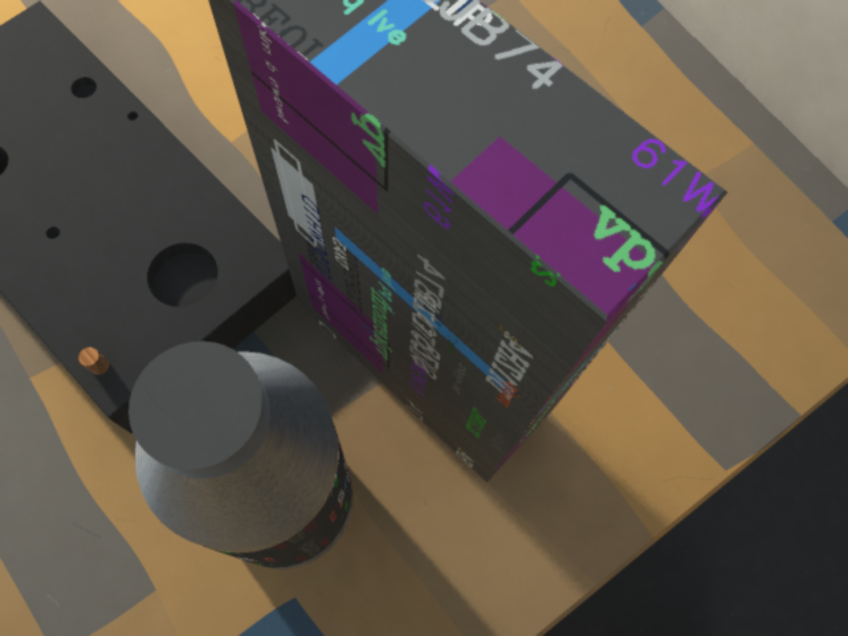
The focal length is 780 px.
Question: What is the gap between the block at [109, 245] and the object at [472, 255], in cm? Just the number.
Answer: 0.4

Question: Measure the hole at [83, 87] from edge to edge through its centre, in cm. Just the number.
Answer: 1.2

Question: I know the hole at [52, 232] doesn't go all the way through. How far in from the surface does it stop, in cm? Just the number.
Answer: 0.4

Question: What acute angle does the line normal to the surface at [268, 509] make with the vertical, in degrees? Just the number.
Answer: 64

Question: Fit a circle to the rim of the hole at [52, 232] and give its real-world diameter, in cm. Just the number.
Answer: 0.6

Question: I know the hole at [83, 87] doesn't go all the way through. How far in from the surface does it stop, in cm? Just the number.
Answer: 0.6

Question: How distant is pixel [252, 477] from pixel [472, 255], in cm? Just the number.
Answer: 8.0

